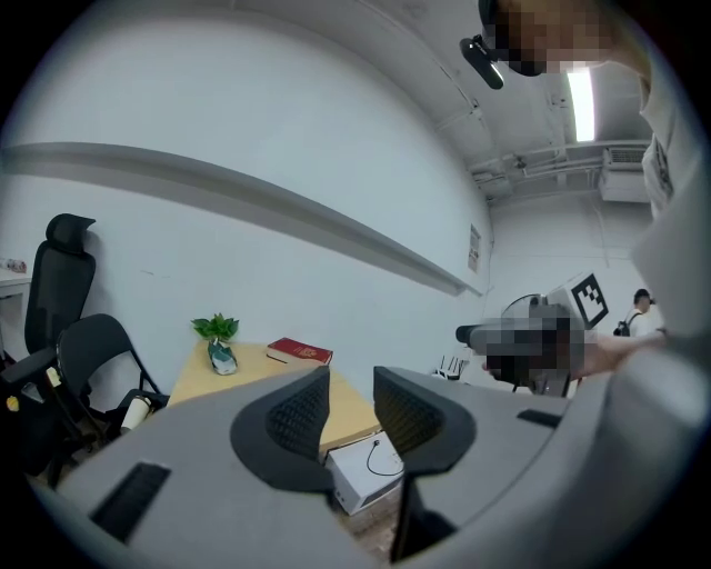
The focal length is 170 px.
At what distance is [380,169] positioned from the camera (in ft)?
3.12

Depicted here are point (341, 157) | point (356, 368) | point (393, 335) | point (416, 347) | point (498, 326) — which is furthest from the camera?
point (416, 347)

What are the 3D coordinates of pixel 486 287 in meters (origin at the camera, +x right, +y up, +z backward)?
(2.042, -0.048, -2.249)

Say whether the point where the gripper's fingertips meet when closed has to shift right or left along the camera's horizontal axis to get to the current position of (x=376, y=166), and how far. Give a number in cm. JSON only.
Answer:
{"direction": "right", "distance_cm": 11.8}

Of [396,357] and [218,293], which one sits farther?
[396,357]

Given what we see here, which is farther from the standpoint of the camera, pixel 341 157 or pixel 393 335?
pixel 393 335

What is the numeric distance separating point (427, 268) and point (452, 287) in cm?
63.8

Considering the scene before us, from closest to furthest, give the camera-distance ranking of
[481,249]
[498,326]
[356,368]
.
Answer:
[498,326], [356,368], [481,249]

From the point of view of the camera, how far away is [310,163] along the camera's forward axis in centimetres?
70.3

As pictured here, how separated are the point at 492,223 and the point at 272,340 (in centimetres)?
349.6

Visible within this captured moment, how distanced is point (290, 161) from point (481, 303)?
2.90 m

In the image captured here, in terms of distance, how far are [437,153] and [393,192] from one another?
982 mm

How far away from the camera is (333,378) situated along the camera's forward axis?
0.65 metres

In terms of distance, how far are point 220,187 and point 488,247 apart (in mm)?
3237

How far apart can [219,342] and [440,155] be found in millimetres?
2319

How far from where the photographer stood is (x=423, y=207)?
3.995 ft

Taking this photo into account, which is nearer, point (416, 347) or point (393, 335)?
point (393, 335)

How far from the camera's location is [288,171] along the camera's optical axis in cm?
64.9

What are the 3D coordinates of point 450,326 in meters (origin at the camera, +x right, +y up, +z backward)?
(1.186, -0.529, -1.912)

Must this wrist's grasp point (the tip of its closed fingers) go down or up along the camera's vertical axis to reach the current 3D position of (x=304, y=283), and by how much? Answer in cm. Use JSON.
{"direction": "up", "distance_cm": 5.5}

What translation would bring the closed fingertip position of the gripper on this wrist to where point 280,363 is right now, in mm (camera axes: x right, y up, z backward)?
(-339, -296, -547)

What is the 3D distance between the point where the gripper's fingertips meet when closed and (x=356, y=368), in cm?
117.4

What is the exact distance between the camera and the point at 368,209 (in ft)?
2.99

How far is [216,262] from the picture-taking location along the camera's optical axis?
2.114 ft

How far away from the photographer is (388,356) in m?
1.31

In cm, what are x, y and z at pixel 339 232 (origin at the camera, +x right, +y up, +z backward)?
(-10.1, 31.2, -98.6)

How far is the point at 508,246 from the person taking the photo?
6.886 feet
